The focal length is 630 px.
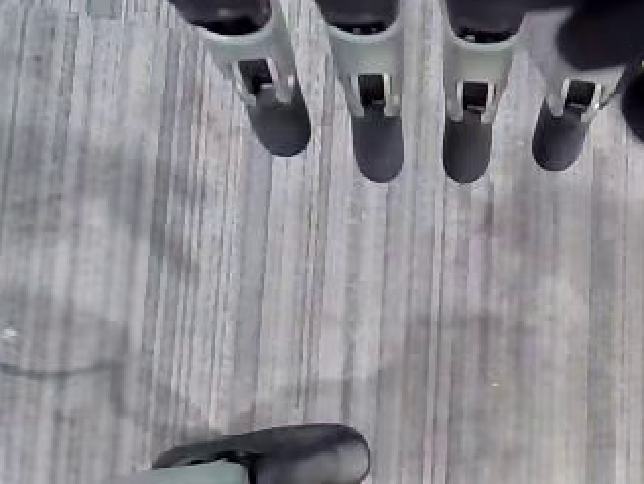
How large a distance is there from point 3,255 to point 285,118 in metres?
0.513

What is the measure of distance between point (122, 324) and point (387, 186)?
10.37 inches

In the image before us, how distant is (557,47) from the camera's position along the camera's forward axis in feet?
0.251

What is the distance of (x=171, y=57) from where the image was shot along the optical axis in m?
0.635

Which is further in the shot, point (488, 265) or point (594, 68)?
point (488, 265)

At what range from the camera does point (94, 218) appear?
611mm

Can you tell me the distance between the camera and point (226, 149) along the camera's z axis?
0.620 m

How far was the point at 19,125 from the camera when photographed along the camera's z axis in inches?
24.50

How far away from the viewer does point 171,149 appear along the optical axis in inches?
24.43

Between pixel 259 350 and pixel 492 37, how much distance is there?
48.2cm

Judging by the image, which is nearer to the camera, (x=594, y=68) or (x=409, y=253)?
(x=594, y=68)

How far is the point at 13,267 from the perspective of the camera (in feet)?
1.985

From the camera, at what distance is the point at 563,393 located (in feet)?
1.885

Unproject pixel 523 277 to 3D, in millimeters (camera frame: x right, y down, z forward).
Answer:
(193, 34, 591)

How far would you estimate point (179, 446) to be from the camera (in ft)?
1.889

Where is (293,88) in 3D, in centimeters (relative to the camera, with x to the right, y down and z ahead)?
(-0.6, -3.5, 15.4)

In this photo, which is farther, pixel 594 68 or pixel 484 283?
pixel 484 283

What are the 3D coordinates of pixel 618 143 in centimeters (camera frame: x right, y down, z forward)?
(29.5, -10.1, 60.6)

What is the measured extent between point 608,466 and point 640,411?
63 millimetres

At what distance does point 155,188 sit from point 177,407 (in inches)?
7.69

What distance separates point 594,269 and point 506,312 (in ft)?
0.329
